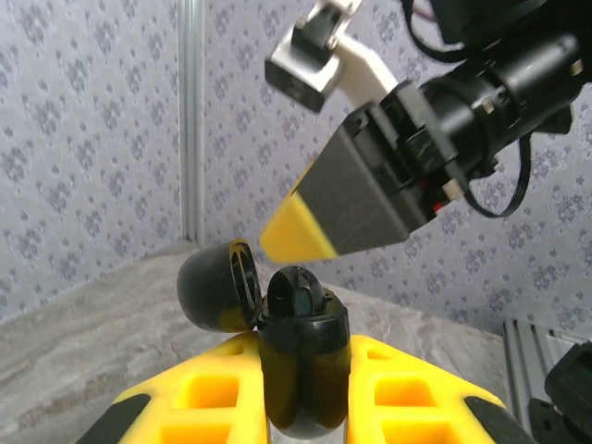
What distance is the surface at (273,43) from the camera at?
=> approximately 0.713 metres
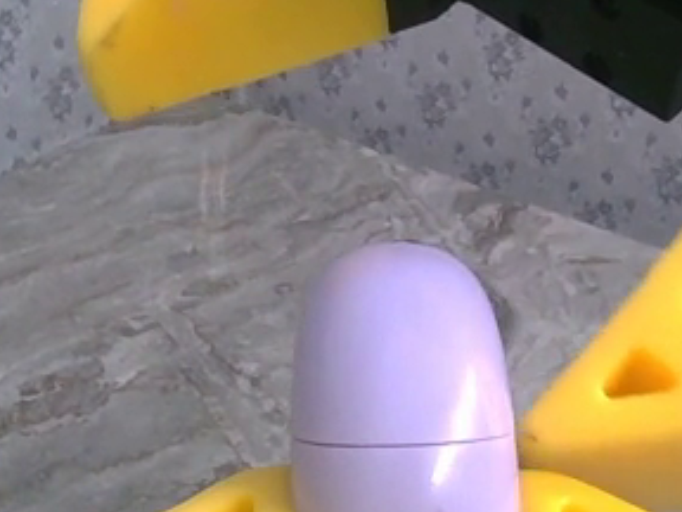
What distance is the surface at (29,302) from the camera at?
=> approximately 0.609 metres
